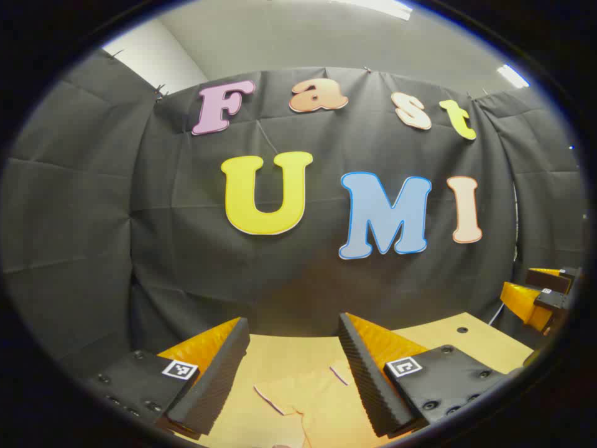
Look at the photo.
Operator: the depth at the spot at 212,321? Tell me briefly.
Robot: 67.5 centimeters from the camera.
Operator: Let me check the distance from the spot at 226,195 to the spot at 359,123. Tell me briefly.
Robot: 65.3 centimeters or so.
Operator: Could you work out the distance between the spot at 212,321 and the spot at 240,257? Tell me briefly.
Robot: Somewhere around 35.0 centimeters.
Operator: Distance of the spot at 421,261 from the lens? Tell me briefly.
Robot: Roughly 69.7 centimeters.
